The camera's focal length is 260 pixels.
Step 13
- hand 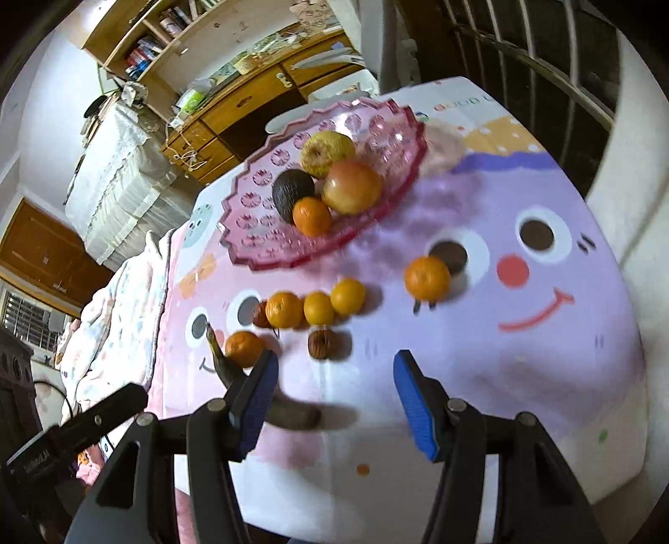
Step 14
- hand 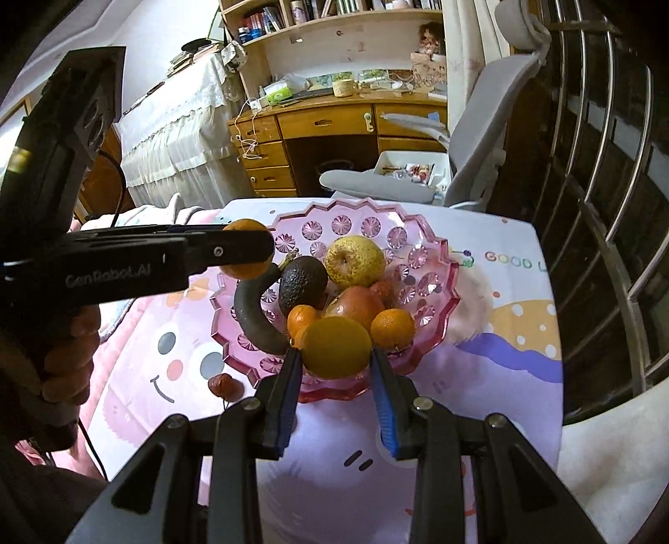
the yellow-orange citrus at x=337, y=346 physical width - 3 cm
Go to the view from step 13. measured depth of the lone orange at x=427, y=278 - 20 cm
